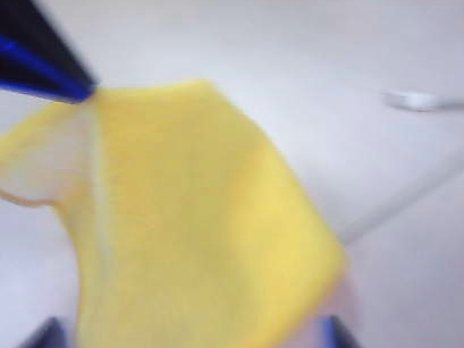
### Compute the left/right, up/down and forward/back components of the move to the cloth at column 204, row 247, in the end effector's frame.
14mm to the left, 120mm down, 137mm forward.

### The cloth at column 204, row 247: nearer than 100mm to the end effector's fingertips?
No.

